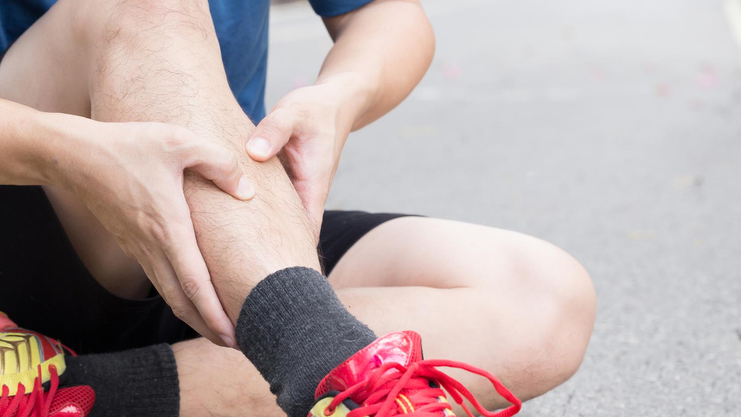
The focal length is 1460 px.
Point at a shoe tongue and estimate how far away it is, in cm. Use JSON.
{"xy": [373, 360], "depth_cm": 106.6}
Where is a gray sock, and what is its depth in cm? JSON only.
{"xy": [298, 334], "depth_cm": 107.0}
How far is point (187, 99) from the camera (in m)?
1.115
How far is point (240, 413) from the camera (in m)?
1.285
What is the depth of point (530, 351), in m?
1.305
